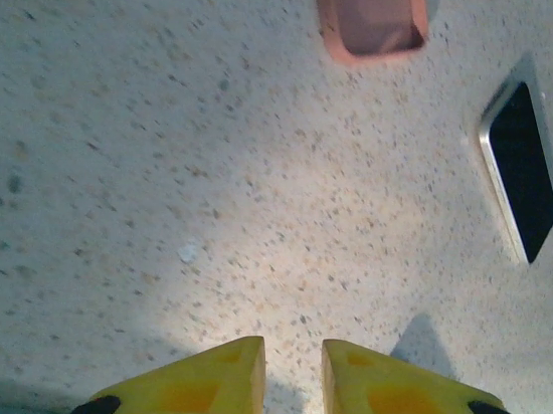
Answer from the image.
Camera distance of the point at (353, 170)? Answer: 21.1 cm.
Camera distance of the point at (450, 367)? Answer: 27.9 cm.
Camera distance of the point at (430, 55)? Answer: 24.5 cm.
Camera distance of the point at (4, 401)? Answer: 12.8 cm.
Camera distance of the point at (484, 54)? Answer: 28.0 cm.
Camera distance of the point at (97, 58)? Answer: 13.8 cm.
